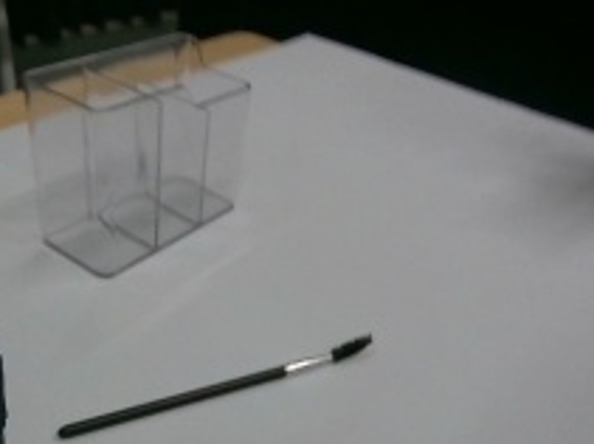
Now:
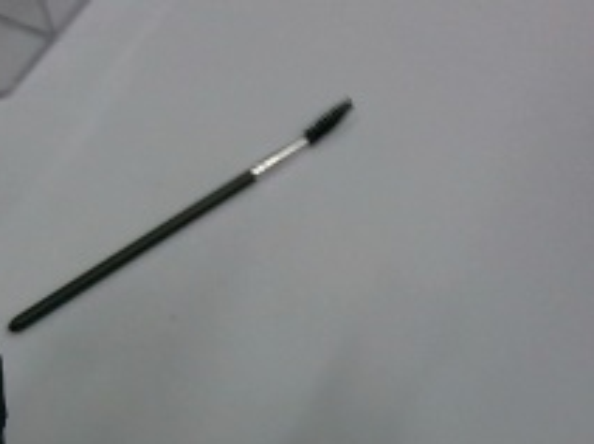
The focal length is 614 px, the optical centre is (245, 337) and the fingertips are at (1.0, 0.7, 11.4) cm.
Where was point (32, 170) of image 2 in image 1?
[113, 329]
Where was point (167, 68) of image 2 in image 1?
[236, 287]
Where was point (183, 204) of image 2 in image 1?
[224, 378]
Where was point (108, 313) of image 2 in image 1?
[143, 442]
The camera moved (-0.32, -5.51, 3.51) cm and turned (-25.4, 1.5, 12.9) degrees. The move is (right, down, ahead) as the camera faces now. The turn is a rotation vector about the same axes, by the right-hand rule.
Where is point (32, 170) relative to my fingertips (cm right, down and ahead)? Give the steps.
Match in image 1: (113, 329)
Lens distortion: small
Corrected for the turn = (113, 329) rotated by (25.4, -1.5, -12.9) degrees = (50, 74)
Shift in y = 74 - 170 = -96 px
Pixels from centre = 74 - 337 = -263 px
Depth = (focal length × move down - pixels from centre × move ahead) / shift = (614 × (-5.51) - (-263) × 3.51) / (-96) = (-3383.14 - (-923.13)) / (-96) = -2460.01 / (-96) = 25.6 cm
Right of the camera = (x - centre x) × depth / focal length = (32 - 245) × 25.6 / 614 = -8.9 cm
Down from the camera = (y - centre y) × depth / focal length = (170 - 337) × 25.6 / 614 = -7.0 cm
From the fingertips = (right, down, depth) - fingertips = (-8.9, -7.0, 25.6) - (1.0, 0.7, 11.4) = (-9.9, -7.7, 14.2) cm
Between the fingers? no
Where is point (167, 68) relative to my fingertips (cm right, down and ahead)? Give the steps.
Match in image 1: (236, 287)
Lens distortion: small
Corrected for the turn = (236, 287) rotated by (25.4, -1.5, -12.9) degrees = (171, -10)
Shift in y = -10 - 68 = -78 px
Pixels from centre = -10 - 337 = -347 px
Depth = (focal length × move down - pixels from centre × move ahead) / shift = (614 × (-5.51) - (-347) × 3.51) / (-78) = (-3383.14 - (-1217.97)) / (-78) = -2165.17 / (-78) = 27.8 cm
Right of the camera ≈ -3.5 cm
Down from the camera ≈ -12.3 cm
From the fingertips = (right, down, depth) - fingertips = (-3.5, -12.3, 27.8) - (1.0, 0.7, 11.4) = (-4.5, -13.0, 16.4) cm
Between the fingers? no
